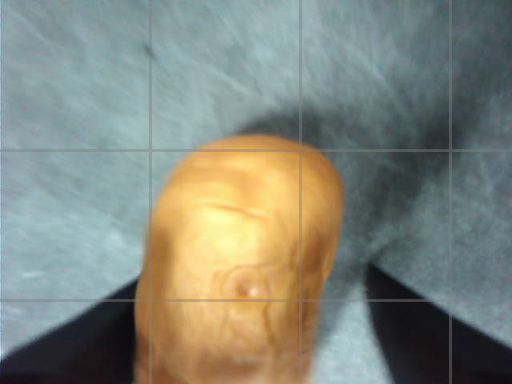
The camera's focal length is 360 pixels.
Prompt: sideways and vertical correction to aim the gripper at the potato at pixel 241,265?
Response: The move is 6 millimetres to the left and 30 millimetres up.

